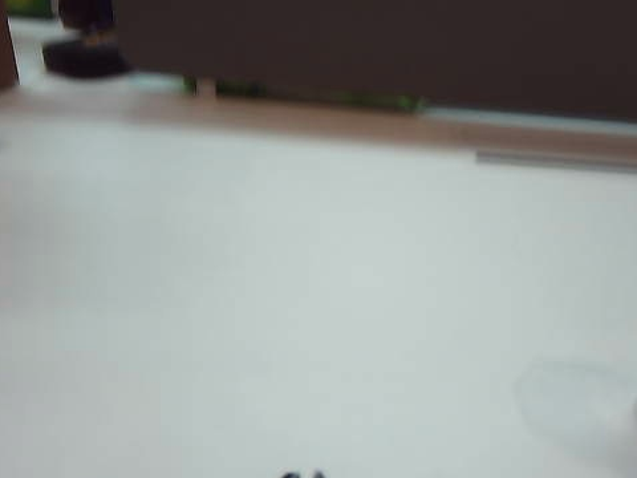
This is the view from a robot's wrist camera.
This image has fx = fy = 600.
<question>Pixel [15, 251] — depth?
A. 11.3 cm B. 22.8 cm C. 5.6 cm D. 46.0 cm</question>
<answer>D. 46.0 cm</answer>
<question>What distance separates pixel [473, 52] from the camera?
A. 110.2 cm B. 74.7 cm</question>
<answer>B. 74.7 cm</answer>
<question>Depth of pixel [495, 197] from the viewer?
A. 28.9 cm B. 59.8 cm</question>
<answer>B. 59.8 cm</answer>
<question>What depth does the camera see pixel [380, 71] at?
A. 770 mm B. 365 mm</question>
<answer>A. 770 mm</answer>
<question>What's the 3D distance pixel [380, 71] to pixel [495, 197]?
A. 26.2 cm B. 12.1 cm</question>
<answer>A. 26.2 cm</answer>
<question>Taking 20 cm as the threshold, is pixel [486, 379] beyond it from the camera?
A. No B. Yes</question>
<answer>B. Yes</answer>
